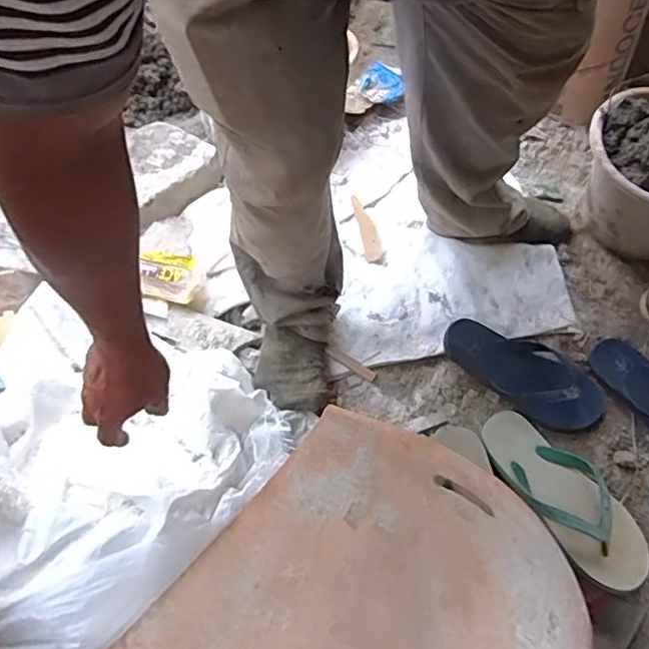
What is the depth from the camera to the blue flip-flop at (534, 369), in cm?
87.6
